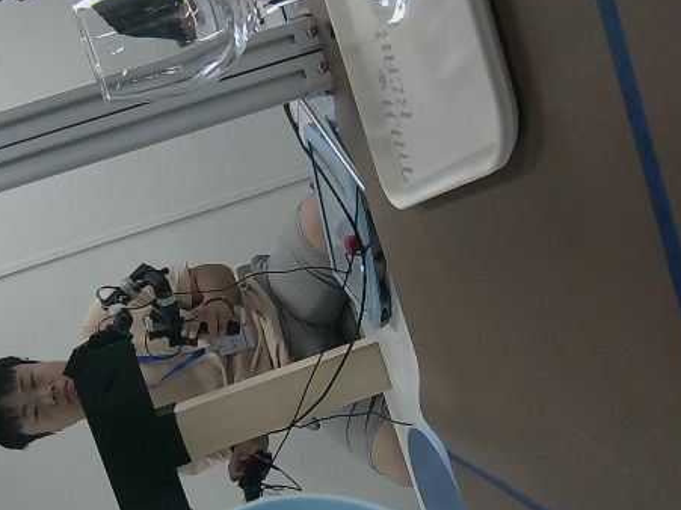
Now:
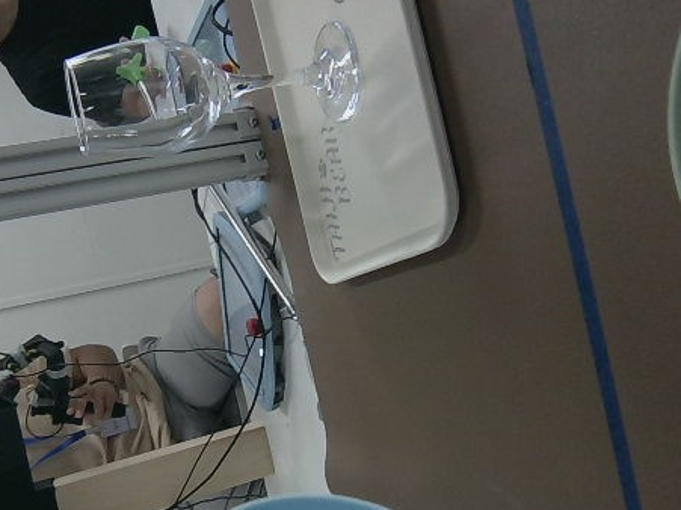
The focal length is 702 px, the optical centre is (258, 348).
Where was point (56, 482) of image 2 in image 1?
[176, 407]
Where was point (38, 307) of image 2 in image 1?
[157, 231]
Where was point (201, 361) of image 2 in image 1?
[311, 278]
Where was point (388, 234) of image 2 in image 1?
[452, 153]
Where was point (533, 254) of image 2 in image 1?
[603, 176]
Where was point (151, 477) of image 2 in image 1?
[266, 400]
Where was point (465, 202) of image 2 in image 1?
[526, 115]
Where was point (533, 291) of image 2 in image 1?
[606, 221]
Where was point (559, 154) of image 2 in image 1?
[623, 53]
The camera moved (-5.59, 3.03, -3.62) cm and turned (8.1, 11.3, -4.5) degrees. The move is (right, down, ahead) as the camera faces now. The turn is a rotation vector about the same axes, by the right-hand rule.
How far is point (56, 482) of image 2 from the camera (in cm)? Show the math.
Match in image 1: (176, 407)
Lens distortion: small
Without the rotation = (176, 407) rotated by (-8.1, -11.3, 4.5) degrees = (18, 501)
Shift in x = 18 - 56 = -38 px
Pixels from centre = 18 - 258 = -240 px
Depth = (focal length · move right - pixels from centre · move ahead) / shift = (702 · (-5.59) - (-240) · (-3.62)) / (-38) = (-3924.18 - 868.8) / (-38) = -4792.98 / (-38) = 126.1 cm
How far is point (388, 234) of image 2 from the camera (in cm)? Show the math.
Match in image 1: (452, 153)
Lens distortion: small
Without the rotation = (452, 153) rotated by (-8.1, -11.3, 4.5) degrees = (316, 271)
Shift in x = 316 - 388 = -72 px
Pixels from centre = 316 - 258 = 58 px
Depth = (focal length · move right - pixels from centre · move ahead) / shift = (702 · (-5.59) - 58 · (-3.62)) / (-72) = (-3924.18 - (-209.96)) / (-72) = -3714.22 / (-72) = 51.6 cm
